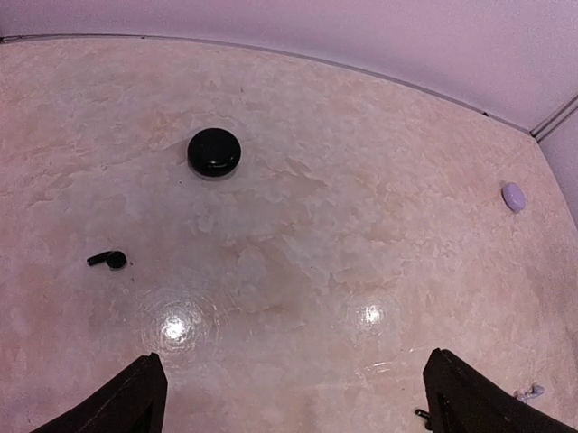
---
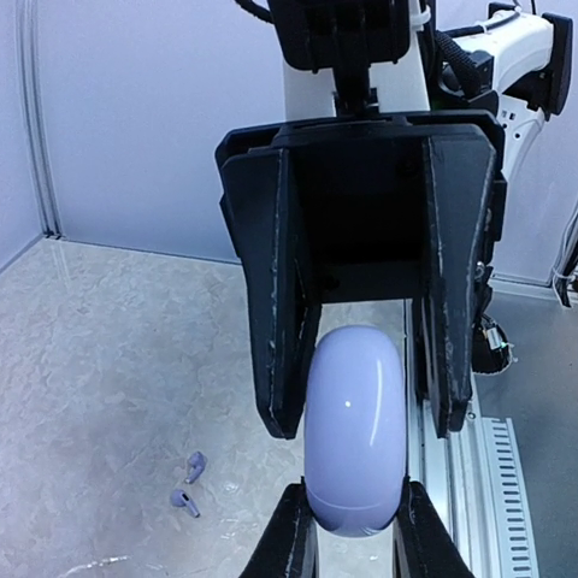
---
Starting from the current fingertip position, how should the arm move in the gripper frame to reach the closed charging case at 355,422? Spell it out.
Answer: Right by zero centimetres, up by three centimetres and back by zero centimetres
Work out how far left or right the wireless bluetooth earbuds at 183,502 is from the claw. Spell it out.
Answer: Left by fifteen centimetres
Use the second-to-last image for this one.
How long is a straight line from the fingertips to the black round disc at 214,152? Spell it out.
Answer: Twenty-two centimetres
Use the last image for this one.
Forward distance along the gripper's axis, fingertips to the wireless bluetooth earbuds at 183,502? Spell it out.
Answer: Sixteen centimetres
